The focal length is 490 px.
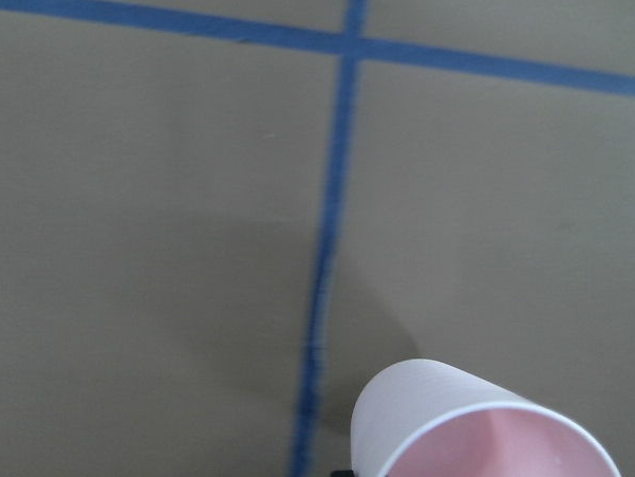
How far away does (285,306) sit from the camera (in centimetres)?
23.0

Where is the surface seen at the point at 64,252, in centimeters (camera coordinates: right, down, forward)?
(-11.1, 0.6, 21.8)

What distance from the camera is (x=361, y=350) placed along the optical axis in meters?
0.234

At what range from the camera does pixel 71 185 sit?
0.217 metres

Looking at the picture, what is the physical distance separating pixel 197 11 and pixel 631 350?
271 mm

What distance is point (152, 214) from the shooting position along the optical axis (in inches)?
8.72

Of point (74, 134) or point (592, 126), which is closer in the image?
point (74, 134)

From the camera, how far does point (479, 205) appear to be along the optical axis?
24.0cm

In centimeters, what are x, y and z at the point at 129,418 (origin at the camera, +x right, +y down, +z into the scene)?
(-8.5, 8.1, 22.3)

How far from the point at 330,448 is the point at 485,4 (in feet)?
0.742

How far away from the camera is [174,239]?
0.223 meters

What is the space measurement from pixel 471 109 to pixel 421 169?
0.039m

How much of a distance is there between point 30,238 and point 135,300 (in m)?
0.052

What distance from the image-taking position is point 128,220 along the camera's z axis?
0.723 ft

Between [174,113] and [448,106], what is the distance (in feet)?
0.421

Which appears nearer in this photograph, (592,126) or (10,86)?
(10,86)

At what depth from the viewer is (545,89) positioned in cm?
24.2

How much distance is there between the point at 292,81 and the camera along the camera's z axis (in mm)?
227

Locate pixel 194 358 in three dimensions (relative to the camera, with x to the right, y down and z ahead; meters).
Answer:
(-0.056, 0.055, 0.226)

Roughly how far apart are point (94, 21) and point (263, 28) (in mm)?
74
